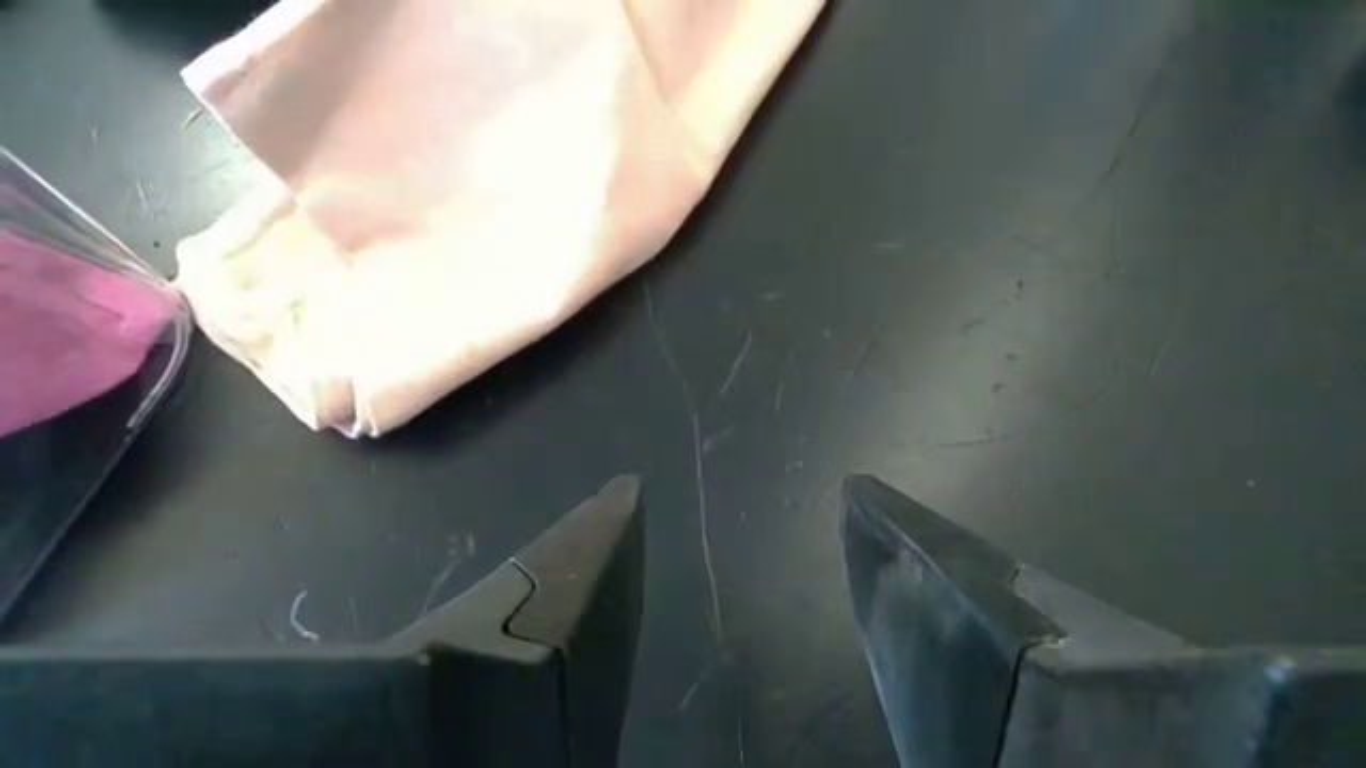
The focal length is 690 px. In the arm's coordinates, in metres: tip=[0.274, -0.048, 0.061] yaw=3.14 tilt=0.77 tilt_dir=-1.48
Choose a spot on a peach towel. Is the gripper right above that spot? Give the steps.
Peach towel: at (481, 173)
Spot straight below the gripper: (754, 578)
Error right in the image ≈ -0.072 m
Error up in the image ≈ 0.108 m
Image right, in the arm's axes = (cos(yaw), sin(yaw)) = (cos(3.14), sin(3.14)) = (-1.000, 0.002)
Image up, in the arm's axes = (-sin(yaw), cos(yaw)) = (-0.002, -1.000)
Move = error right × image right + error up × image up = -0.072 × (-1.000, 0.002) + 0.108 × (-0.002, -1.000) = (0.072, -0.108) m
New position = tip + move = (0.274, -0.048) + (0.072, -0.108) = (0.346, -0.156) m
Distance to move = √(0.072² + (-0.108)²) = 0.130 m
Lined up (within 0.02 m)? 0.130 ≥ 0.02, so no
